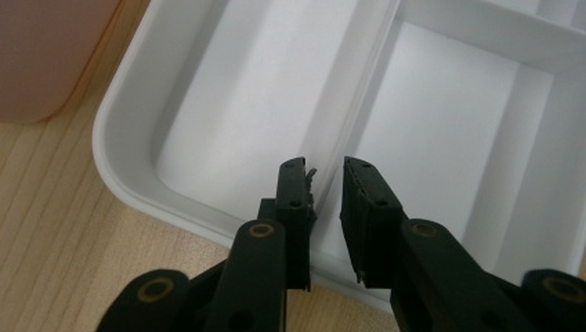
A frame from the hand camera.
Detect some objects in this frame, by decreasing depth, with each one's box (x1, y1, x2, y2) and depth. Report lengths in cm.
white plastic tray: [94, 0, 586, 310]; 12.4 cm
pink plastic container: [0, 0, 120, 123]; 10.5 cm

